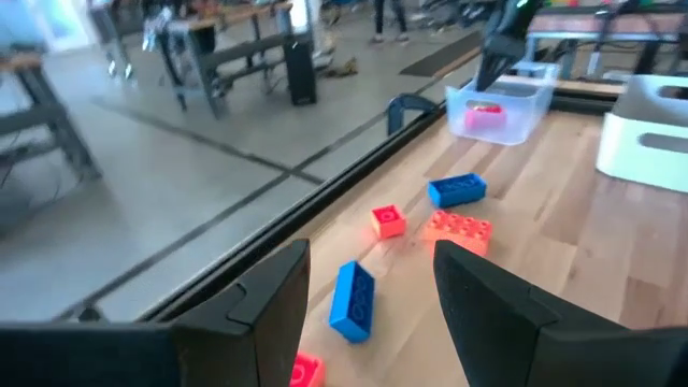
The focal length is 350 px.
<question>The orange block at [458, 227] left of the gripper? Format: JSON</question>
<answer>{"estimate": false}</answer>
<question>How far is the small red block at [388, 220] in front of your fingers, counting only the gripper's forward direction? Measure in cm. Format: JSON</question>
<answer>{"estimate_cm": 26.1}</answer>
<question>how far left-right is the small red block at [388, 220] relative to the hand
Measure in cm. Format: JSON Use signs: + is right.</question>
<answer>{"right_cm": 3.6}</answer>
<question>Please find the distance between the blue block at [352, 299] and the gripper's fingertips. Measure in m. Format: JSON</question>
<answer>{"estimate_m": 0.198}</answer>
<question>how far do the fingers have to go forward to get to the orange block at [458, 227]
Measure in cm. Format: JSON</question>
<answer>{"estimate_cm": 24.0}</answer>
